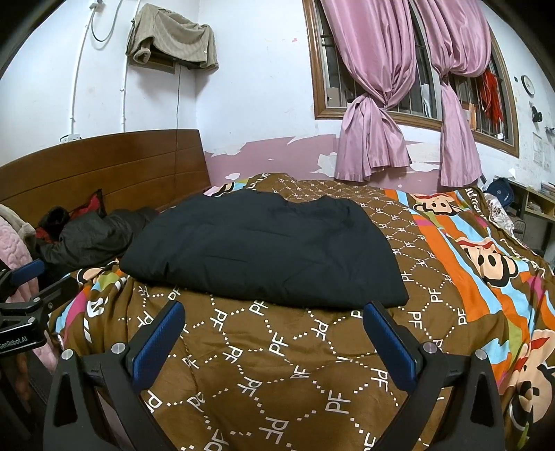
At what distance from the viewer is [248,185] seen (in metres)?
1.166

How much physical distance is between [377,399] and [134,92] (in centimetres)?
152.8

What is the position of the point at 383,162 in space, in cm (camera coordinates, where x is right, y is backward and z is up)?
(65.4, -109.0, 46.7)

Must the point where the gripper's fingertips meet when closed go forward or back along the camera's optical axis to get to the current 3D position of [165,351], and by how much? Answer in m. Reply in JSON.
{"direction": "back", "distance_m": 0.048}

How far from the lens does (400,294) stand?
293 mm

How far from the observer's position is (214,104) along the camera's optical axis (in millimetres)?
1321

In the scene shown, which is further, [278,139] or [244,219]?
[278,139]

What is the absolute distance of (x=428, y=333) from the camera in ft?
0.826

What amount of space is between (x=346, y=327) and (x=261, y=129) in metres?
1.382

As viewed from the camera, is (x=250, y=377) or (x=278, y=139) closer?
(x=250, y=377)

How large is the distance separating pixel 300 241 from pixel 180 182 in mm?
1157

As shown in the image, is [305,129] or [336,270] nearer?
[336,270]

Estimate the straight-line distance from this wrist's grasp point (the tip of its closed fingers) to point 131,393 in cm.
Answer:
9.9

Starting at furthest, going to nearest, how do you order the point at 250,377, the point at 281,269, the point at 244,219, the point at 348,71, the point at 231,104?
the point at 231,104 > the point at 348,71 > the point at 244,219 > the point at 281,269 > the point at 250,377

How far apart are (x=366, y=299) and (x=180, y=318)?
10.91 inches

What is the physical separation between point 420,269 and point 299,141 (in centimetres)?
118.5

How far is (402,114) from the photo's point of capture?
39.37 inches

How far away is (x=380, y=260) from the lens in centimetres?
33.1

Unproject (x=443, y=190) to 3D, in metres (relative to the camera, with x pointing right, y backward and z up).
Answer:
(1.160, -1.087, 0.341)

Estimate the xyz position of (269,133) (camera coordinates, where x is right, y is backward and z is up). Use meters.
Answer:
(-0.033, -1.324, 0.732)

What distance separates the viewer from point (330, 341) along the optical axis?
28.9 cm

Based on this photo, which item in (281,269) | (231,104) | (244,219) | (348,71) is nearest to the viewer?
(281,269)

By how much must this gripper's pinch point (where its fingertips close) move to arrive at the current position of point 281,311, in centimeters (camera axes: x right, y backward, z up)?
(1.1, -19.7, -7.5)

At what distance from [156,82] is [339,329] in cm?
157.0

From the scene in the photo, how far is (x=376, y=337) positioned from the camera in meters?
0.090

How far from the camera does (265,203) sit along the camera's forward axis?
440mm

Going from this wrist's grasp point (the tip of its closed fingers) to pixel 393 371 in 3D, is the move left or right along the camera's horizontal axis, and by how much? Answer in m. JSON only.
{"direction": "right", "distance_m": 0.050}
